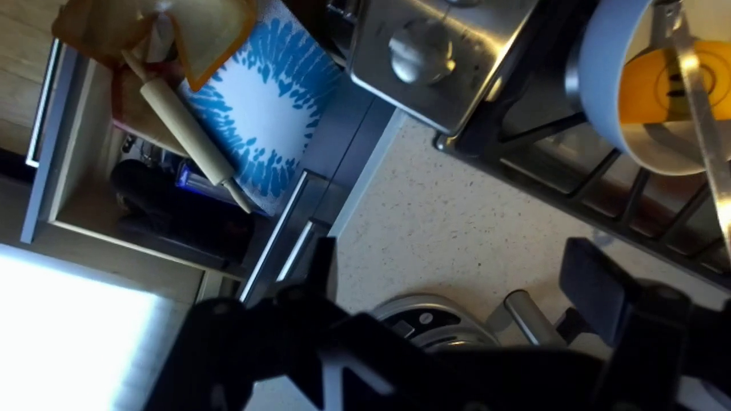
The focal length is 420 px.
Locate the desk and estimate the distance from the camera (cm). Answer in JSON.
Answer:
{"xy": [440, 228], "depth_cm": 44.3}

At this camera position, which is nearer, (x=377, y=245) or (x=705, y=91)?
(x=705, y=91)

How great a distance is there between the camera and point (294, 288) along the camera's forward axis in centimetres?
11.5

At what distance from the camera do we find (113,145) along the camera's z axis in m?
1.07

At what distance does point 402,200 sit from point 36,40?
1293 millimetres

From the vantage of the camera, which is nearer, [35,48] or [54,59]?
[54,59]

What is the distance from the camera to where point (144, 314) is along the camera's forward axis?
1.23m

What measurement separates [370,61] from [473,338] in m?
0.33

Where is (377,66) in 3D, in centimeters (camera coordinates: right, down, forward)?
(0.7, -11.8, 35.0)

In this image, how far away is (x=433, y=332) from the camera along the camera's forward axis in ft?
1.57

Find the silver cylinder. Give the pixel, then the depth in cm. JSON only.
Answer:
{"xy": [531, 318], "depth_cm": 47.1}

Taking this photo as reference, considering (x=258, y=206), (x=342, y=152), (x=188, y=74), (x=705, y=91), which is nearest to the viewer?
(x=705, y=91)

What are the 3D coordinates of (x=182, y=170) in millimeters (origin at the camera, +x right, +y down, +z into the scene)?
(-461, -90, 1039)

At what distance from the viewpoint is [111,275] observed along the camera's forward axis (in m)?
1.21

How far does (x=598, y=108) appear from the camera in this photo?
1.015 ft

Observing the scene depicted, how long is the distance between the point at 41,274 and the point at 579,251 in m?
1.39

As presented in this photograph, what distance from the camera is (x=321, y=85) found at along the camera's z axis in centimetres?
92.6

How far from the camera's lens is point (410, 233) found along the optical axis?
43.9cm

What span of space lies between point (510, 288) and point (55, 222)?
1.06 meters
